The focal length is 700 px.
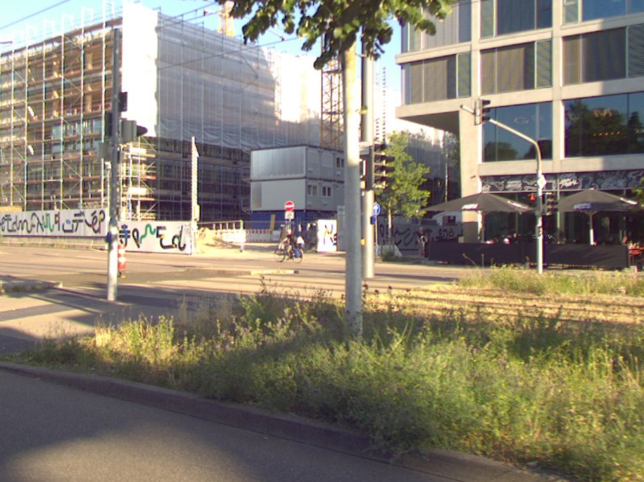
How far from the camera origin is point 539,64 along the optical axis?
39159 mm

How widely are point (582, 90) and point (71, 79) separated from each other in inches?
1855

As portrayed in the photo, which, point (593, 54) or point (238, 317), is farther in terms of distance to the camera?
point (593, 54)

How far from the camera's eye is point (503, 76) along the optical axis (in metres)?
40.1

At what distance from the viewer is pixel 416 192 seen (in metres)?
40.4

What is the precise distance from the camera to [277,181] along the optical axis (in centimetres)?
6367

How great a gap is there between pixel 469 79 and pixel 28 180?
48380 millimetres

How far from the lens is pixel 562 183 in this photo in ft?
127

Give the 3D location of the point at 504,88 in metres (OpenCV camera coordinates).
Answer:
(9.74, -8.14, 40.34)

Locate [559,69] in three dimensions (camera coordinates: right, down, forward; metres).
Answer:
(12.10, -8.68, 38.66)

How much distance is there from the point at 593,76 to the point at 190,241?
2391cm

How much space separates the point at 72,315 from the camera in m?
9.99

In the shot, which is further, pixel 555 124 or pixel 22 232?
pixel 22 232

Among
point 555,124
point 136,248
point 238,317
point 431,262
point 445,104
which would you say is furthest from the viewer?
point 136,248

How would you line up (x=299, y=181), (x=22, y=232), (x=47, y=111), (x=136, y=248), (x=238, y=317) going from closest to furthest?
(x=238, y=317)
(x=136, y=248)
(x=22, y=232)
(x=299, y=181)
(x=47, y=111)

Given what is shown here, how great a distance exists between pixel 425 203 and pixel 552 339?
106 feet

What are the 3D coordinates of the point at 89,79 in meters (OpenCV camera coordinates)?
(-22.88, -15.48, 65.94)

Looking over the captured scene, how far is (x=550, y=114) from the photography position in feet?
128

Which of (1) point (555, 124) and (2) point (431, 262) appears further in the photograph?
(1) point (555, 124)

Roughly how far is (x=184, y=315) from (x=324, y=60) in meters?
4.11

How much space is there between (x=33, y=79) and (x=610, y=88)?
58.7 meters

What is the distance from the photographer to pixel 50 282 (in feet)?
51.8

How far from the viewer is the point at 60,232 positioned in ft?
172
